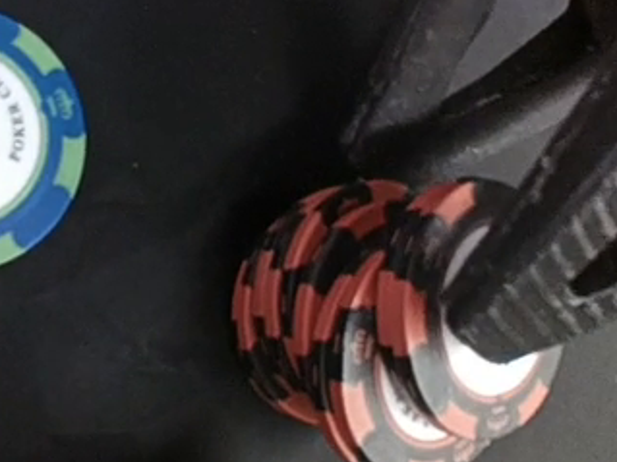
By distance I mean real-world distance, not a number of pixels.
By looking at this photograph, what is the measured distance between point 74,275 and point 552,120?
93 millimetres

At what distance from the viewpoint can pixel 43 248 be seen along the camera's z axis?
9.0 cm

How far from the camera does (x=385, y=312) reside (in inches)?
3.51

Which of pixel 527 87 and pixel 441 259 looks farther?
pixel 527 87

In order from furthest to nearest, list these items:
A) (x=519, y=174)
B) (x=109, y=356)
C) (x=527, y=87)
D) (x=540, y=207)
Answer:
1. (x=519, y=174)
2. (x=527, y=87)
3. (x=109, y=356)
4. (x=540, y=207)

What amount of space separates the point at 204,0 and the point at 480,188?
5.6 cm

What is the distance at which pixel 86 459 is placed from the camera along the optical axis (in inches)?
3.56

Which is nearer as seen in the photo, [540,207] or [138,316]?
[540,207]

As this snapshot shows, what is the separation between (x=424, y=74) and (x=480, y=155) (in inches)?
0.94

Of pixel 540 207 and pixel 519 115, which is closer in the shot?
pixel 540 207

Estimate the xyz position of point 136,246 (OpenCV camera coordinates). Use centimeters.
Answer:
(-2.6, 0.3, 9.8)

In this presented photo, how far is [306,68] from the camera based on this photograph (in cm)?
12.0

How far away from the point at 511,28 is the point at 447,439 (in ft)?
0.367

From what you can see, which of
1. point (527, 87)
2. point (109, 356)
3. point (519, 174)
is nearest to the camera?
point (109, 356)

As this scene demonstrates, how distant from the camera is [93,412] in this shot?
3.61 inches

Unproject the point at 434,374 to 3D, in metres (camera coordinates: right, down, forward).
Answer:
(0.017, 0.020, 0.088)

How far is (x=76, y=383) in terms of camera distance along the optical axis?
9.1 cm

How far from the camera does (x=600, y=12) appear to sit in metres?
0.113

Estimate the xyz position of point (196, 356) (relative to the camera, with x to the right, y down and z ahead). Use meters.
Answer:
(-0.017, 0.020, 0.102)

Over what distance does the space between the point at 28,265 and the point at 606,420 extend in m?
0.157

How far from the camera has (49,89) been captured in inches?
3.56

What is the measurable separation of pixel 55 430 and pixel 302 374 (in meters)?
0.037

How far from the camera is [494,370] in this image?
9.4 cm
